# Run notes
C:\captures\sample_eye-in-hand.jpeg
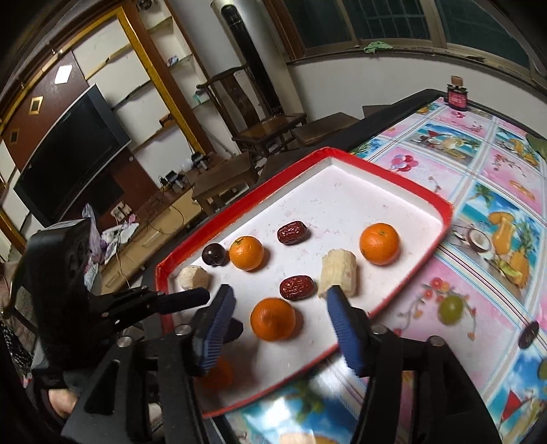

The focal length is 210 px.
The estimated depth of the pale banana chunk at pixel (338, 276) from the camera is 6.1 inches.
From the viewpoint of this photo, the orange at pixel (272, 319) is 5.9 inches away.
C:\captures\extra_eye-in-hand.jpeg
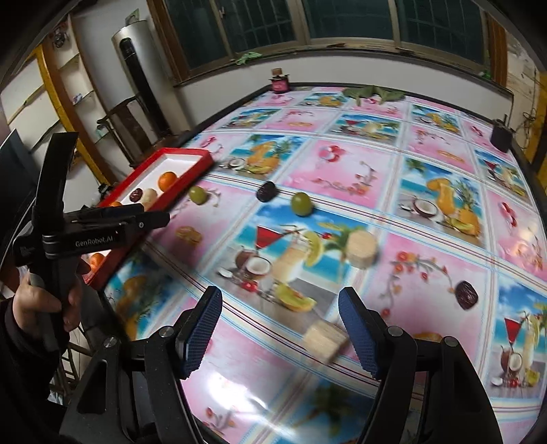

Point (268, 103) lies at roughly 20.6 inches from the camera.
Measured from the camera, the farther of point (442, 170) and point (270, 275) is point (442, 170).
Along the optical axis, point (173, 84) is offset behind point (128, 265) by 49.3 inches.
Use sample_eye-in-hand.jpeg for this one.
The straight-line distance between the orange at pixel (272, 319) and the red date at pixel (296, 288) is 1.5 inches.
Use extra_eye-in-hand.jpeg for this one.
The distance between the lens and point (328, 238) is 8.1 inches.
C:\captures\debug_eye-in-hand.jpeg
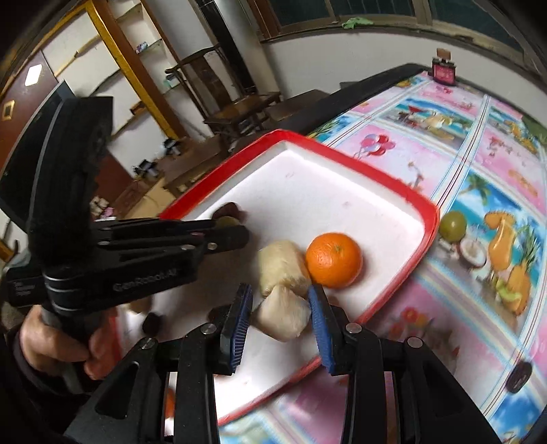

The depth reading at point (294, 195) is 7.9 inches.
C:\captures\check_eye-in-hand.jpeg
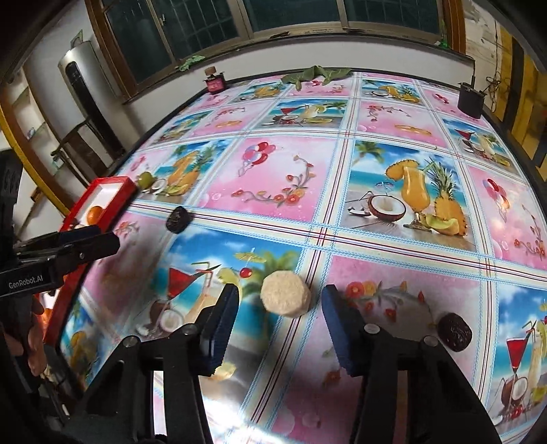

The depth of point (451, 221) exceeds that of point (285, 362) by 0.9 inches.
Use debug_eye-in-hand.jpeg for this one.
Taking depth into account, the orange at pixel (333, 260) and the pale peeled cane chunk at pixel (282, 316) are 1.8 inches apart.
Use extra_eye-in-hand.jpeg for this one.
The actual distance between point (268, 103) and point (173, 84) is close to 71.1 inches.
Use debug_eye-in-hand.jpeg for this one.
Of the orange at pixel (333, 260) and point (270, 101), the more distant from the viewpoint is point (270, 101).
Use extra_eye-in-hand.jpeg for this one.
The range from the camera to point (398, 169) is 9.7 inches.
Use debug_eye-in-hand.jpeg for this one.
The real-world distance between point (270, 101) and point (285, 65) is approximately 25.6 inches.
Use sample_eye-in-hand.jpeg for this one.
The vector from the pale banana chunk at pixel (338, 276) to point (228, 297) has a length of 3.5 inches.
